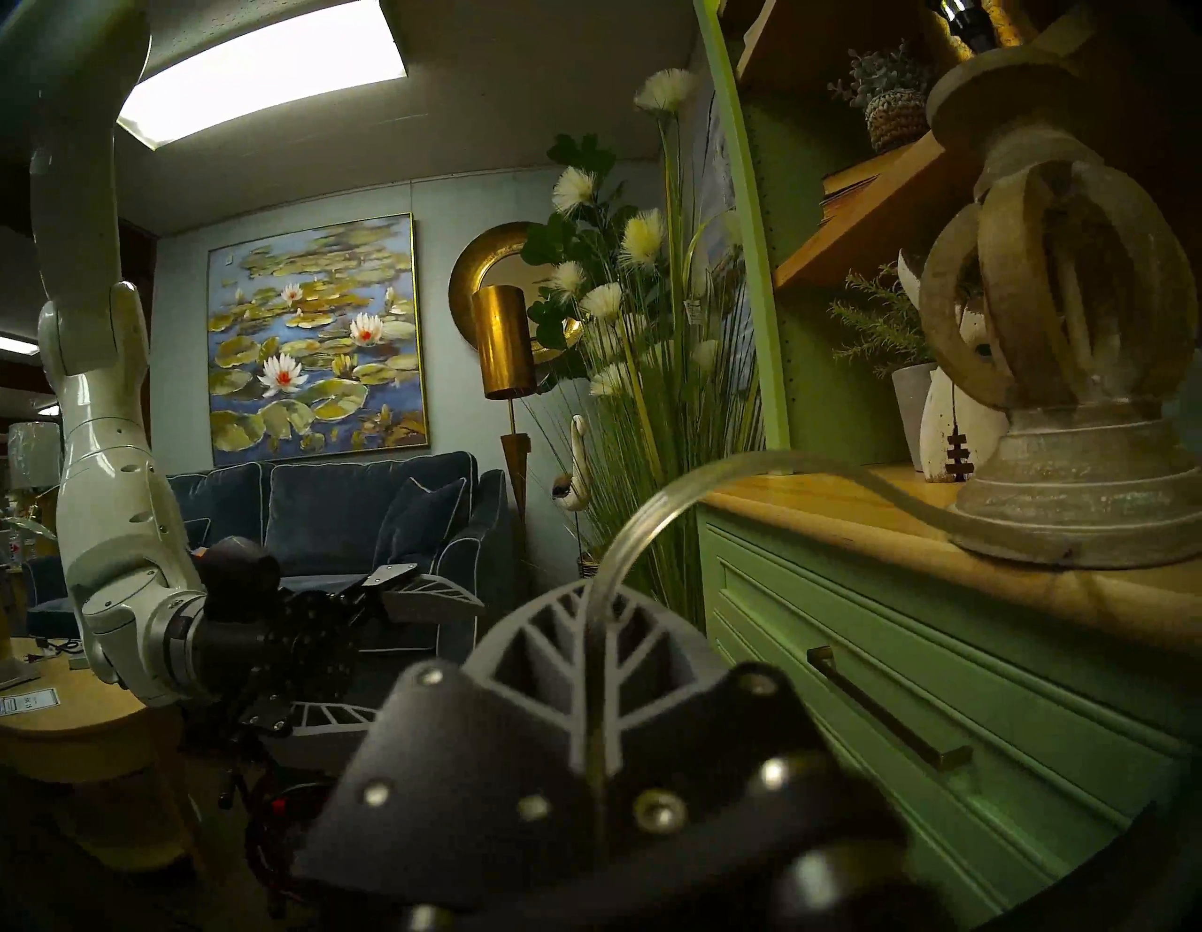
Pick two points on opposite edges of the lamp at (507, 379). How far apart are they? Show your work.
Real span ~ 86.9 cm
Opposite edges: (495, 285), (525, 503)
Span in the image = sqrt((525 - 495)**2 + (503 - 285)**2) = 220 px
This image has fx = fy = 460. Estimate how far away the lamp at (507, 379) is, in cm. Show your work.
Distance = focal length * real span / span in the image = 460 * 86.9 / 220 = 181.7 cm
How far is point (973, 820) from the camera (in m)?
0.18
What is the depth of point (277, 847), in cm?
64.8
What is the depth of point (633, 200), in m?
2.42
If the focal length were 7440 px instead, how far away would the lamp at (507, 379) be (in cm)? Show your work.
Distance = focal length * real span / span in the image = 7440 * 86.9 / 220 = 2938.8 cm
